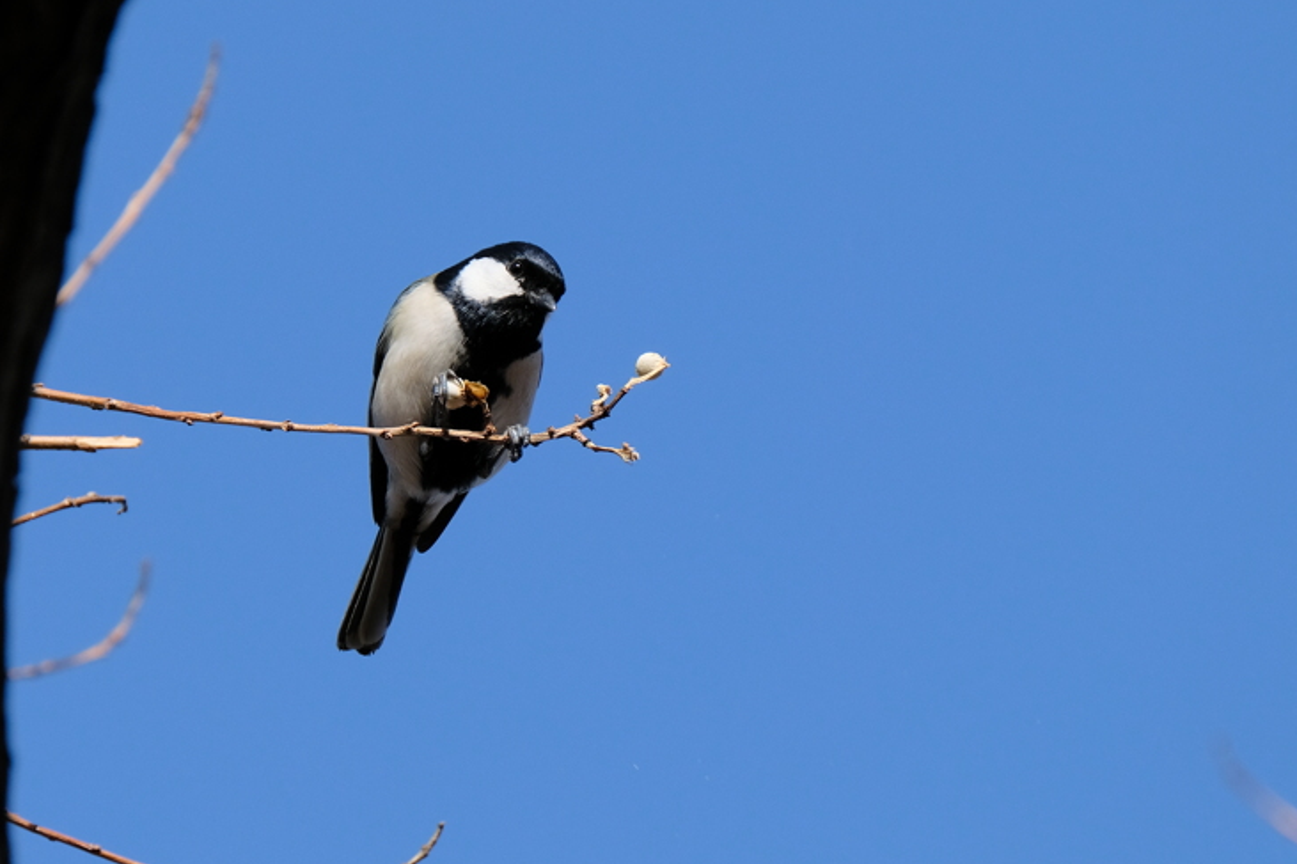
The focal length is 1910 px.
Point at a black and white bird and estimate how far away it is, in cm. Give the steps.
Position in the image: (440, 394)
Edge pixels: (353, 648), (513, 242)
Span in pixels = √((513 − 353)² + (648 − 242)²) = 436 px
Actual span ≈ 14.7 cm
Distance from the camera = focal length × actual span / span in pixels = 1910 × 14.7 / 436 = 64.4 cm
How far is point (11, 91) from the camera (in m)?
0.312
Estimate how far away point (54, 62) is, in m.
0.313
